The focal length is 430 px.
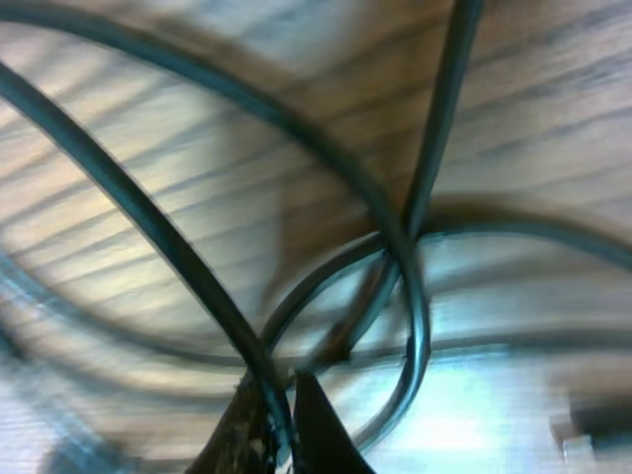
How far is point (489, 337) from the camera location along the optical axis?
11.5 centimetres

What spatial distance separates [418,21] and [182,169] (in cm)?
6.0

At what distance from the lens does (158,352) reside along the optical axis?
5.40 inches

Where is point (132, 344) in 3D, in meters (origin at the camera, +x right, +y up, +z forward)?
(-0.061, -0.035, 0.137)

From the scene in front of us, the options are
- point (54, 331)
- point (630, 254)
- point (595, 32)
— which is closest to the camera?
point (595, 32)

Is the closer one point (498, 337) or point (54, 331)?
point (498, 337)

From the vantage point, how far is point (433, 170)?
0.093m

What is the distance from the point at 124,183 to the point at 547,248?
0.100 m

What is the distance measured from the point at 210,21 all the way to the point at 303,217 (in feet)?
0.153

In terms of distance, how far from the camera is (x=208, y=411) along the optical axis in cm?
15.0

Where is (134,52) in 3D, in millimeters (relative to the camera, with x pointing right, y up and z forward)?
(-38, 39, 87)

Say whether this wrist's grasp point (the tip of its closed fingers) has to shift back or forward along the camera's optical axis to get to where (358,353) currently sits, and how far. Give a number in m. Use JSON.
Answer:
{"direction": "forward", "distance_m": 0.026}

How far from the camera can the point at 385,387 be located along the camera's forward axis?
0.416ft

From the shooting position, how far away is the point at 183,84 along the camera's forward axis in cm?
9.0

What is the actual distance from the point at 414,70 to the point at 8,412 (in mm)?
203

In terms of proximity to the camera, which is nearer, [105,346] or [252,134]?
[252,134]

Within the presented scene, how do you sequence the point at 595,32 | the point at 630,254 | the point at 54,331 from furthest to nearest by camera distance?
the point at 54,331, the point at 630,254, the point at 595,32

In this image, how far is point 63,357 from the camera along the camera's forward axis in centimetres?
14.6

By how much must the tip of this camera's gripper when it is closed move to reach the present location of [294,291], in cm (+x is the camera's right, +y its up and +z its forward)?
(0.0, 2.0, 1.9)

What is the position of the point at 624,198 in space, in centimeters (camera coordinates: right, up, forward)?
(6.3, 0.8, 9.1)

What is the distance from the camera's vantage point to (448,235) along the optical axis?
10.1 centimetres

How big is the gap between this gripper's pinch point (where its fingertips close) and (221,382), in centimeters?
5.4

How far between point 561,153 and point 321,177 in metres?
0.049

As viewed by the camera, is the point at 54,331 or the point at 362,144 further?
the point at 54,331

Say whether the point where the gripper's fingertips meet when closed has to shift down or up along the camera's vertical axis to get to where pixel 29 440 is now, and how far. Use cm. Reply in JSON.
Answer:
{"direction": "down", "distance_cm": 5.6}

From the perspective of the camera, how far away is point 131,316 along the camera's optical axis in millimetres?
130

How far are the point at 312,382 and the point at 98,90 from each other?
7.9 cm
